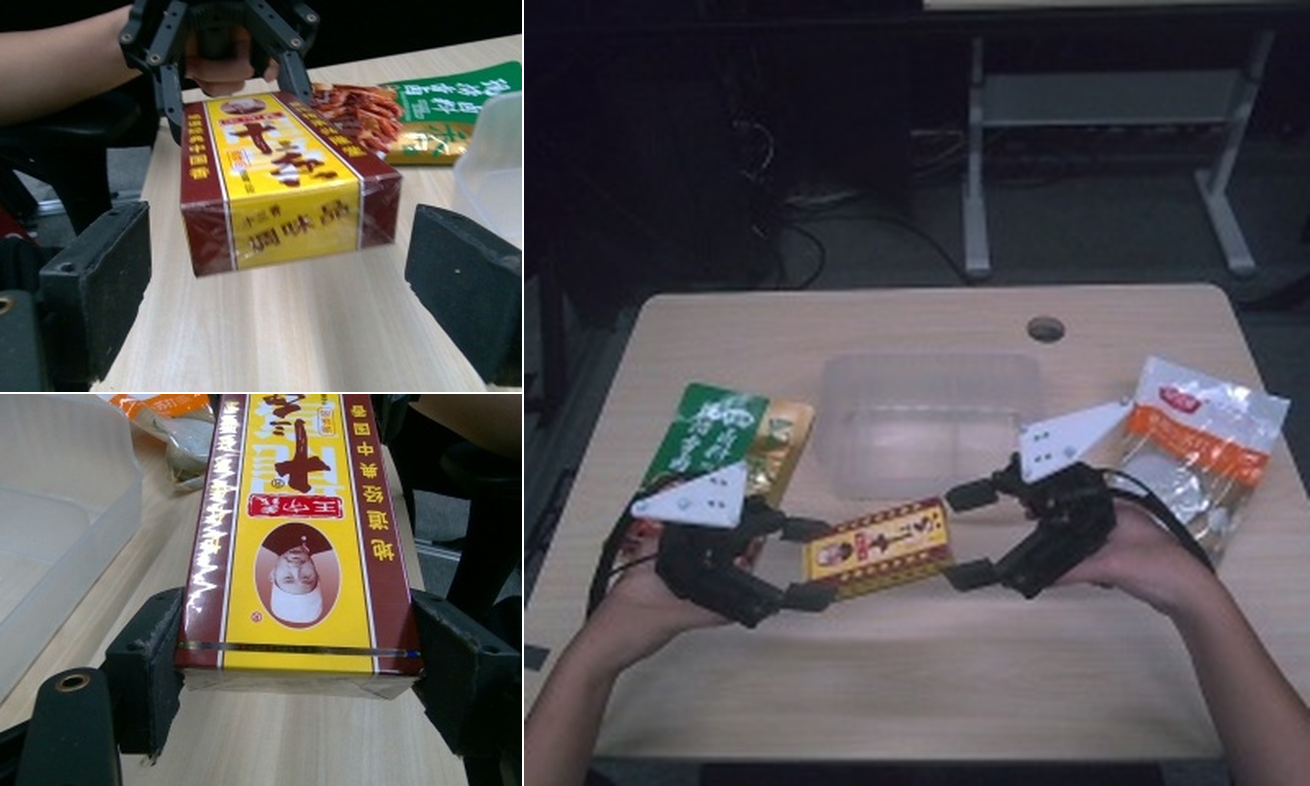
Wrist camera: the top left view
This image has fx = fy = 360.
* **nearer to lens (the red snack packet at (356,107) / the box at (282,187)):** The box
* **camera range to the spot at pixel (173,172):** 366 mm
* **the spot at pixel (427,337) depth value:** 215 mm
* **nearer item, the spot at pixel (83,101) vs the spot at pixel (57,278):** The spot at pixel (57,278)
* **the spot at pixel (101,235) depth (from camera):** 75 mm
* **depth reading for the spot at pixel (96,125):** 368 mm
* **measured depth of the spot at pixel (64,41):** 326 mm
